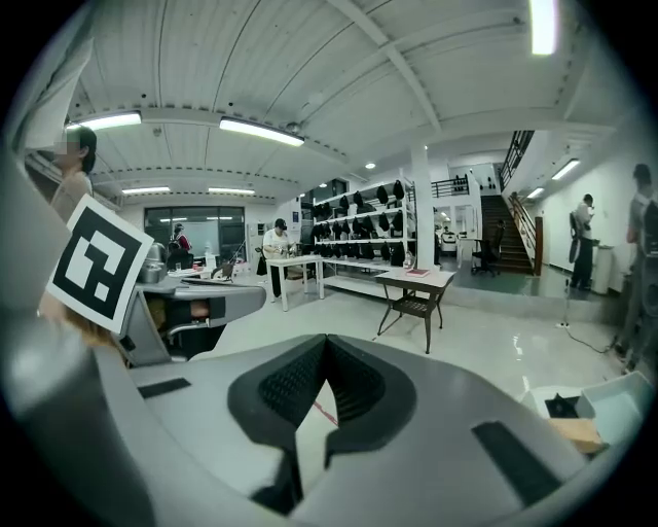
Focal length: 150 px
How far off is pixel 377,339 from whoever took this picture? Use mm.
1454
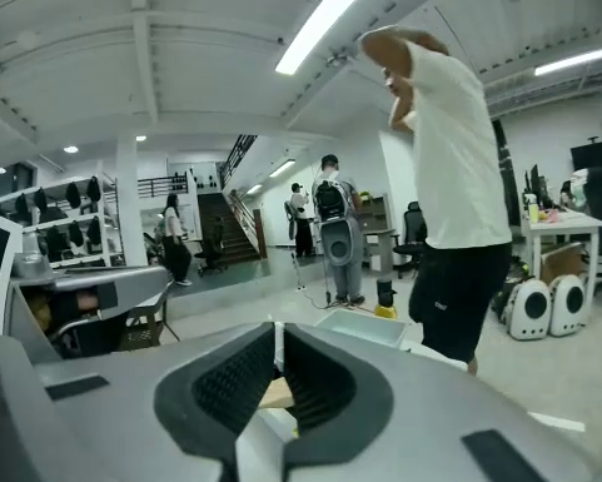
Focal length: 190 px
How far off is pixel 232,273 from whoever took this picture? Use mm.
3306
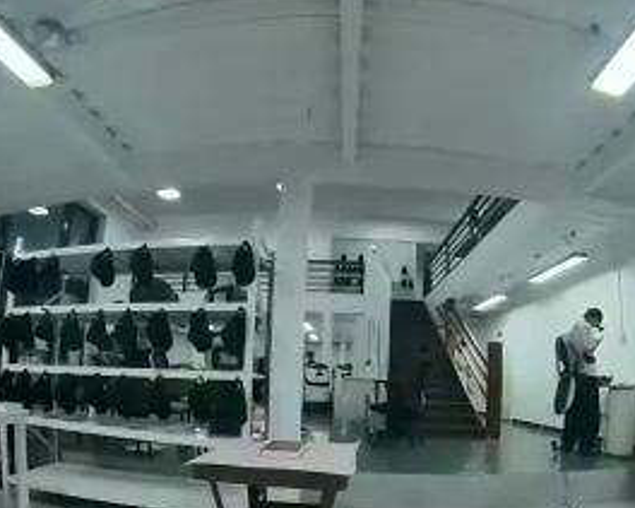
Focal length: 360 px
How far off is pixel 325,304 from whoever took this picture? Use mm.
4525
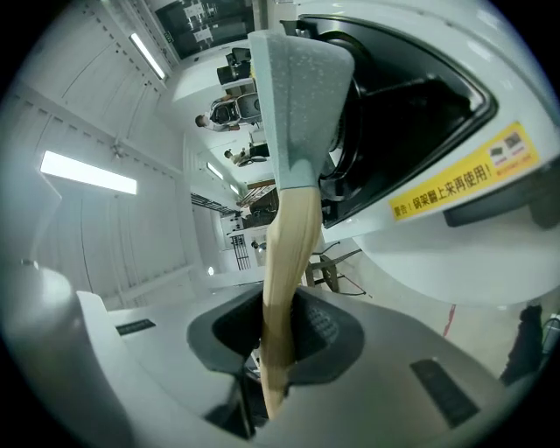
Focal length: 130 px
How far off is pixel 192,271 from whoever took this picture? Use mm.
2397
